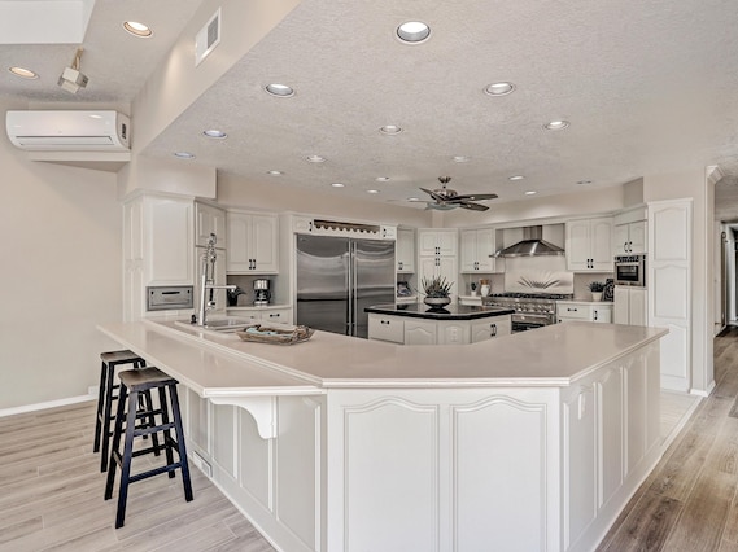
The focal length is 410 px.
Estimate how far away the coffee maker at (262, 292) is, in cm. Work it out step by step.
Edges: (261, 278), (261, 306)
True size ~ 36.1 cm
Size in pixels = 306 - 278 = 28 px
Depth = focal length * true size / size in pixels = 410 * 36.1 / 28 = 528.6 cm
